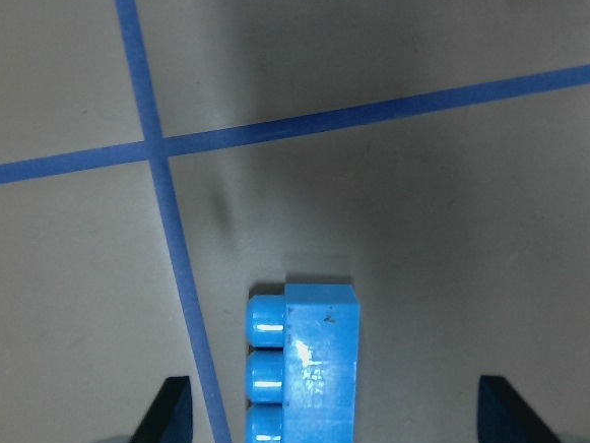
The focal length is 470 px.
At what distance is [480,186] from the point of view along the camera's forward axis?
0.241 metres

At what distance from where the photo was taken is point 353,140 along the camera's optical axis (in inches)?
9.26

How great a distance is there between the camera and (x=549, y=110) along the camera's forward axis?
234mm

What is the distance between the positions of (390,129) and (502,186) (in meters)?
0.066

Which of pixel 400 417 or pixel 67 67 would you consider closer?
pixel 67 67

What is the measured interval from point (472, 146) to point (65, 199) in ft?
0.680

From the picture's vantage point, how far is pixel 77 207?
0.786ft

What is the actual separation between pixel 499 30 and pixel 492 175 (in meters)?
0.070

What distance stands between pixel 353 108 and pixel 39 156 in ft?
0.517

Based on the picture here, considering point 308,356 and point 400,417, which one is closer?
point 308,356

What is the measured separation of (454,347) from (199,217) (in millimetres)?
155

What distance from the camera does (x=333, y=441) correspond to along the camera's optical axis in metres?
0.238

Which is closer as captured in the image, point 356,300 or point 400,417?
point 356,300

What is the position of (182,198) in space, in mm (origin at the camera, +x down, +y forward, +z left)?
(-12, 240, 57)

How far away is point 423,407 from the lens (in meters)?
0.266

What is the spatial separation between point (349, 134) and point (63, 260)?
6.32 inches

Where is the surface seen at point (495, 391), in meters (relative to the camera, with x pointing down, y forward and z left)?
(0.048, 0.132, -0.056)

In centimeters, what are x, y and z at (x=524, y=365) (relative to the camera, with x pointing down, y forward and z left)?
(8.0, 26.2, -12.8)

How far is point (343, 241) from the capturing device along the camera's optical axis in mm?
246

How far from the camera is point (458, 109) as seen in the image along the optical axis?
0.233 metres

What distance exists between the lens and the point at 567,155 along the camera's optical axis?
0.785 feet
